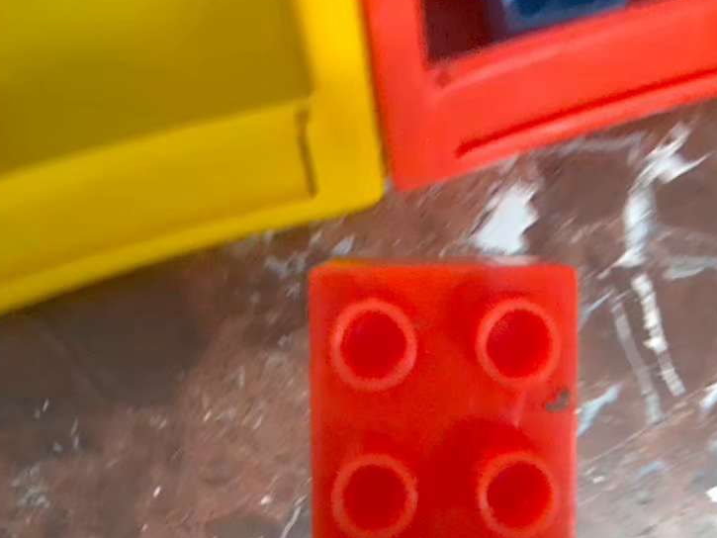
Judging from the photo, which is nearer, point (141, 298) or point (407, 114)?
point (407, 114)

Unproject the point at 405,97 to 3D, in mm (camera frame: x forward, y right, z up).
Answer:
(135, 11, 33)

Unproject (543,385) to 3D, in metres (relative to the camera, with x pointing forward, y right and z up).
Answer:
(0.077, 0.022, -0.013)

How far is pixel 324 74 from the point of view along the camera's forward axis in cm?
12.9

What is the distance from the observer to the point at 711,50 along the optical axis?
15.0cm

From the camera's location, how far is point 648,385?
18.6cm

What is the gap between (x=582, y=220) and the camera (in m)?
0.187

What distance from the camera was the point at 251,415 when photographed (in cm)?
18.4

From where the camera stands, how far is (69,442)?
0.183m

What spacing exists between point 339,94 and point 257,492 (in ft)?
0.340

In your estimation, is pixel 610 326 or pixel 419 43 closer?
pixel 419 43

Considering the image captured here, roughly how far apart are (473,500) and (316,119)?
0.083 meters

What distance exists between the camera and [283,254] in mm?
185

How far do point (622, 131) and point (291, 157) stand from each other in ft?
0.335

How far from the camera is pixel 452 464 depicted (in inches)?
3.04

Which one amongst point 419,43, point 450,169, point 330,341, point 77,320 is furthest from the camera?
point 77,320

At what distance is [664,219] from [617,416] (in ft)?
0.184

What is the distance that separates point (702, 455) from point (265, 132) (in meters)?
0.151

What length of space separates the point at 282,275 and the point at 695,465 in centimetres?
13.0

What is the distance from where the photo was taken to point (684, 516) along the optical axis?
0.609ft

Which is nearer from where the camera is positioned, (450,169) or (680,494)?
(450,169)

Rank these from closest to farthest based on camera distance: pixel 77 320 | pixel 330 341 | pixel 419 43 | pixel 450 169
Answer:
pixel 330 341 < pixel 419 43 < pixel 450 169 < pixel 77 320

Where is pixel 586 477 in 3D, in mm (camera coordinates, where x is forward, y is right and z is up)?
(185, 66, -56)
